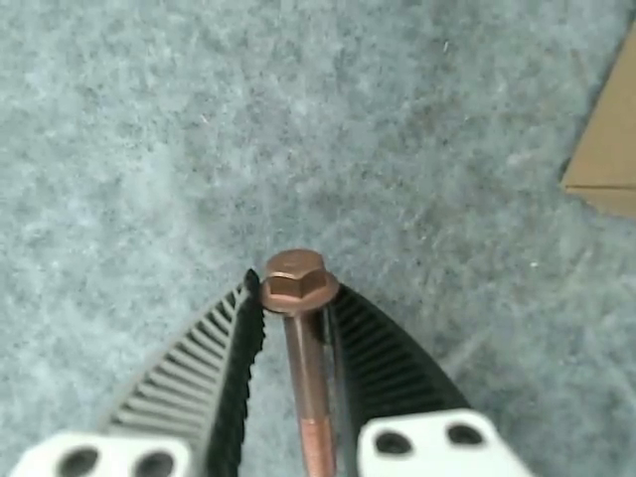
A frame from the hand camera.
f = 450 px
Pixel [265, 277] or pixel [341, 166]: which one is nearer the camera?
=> The closer one is pixel [265, 277].
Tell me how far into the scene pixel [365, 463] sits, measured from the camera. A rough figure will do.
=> The depth is 7 cm.
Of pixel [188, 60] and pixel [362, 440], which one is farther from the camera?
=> Pixel [188, 60] is further away.
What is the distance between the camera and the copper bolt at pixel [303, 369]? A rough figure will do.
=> Somewhere near 12 cm.
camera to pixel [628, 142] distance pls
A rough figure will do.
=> Close to 11 cm.
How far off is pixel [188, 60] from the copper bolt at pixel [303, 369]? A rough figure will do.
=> It comes to 9 cm.
